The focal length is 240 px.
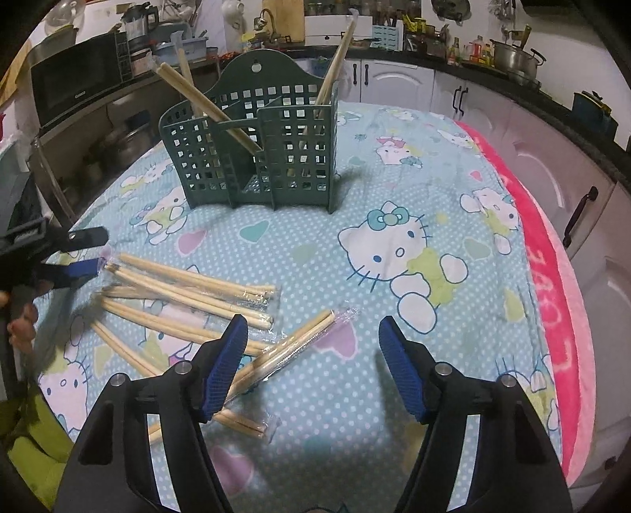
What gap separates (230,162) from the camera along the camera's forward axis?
8.54 inches

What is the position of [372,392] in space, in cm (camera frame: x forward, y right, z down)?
(12.7, 3.5, 8.0)

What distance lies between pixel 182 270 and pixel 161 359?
7.9 cm

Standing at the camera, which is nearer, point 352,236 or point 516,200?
point 352,236

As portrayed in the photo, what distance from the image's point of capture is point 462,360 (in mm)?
132

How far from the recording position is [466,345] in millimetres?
138

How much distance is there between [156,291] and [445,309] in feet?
0.756

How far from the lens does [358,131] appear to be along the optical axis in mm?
385

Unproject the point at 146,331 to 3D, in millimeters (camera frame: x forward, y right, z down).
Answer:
(157, -137, 59)

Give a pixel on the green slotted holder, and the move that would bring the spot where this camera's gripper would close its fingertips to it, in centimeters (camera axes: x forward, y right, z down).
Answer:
[252, 146], offset (7.4, -5.7, -14.2)

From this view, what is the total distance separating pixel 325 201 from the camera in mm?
237

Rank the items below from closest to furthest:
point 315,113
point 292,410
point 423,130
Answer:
point 292,410 → point 315,113 → point 423,130

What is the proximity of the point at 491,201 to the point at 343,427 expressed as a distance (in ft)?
0.974

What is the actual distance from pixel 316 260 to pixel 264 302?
2.16 inches

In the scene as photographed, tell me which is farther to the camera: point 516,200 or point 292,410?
point 516,200

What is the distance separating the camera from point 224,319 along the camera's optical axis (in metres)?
0.164

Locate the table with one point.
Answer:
(454, 190)

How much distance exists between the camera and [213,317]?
0.542 ft

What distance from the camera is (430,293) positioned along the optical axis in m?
0.169
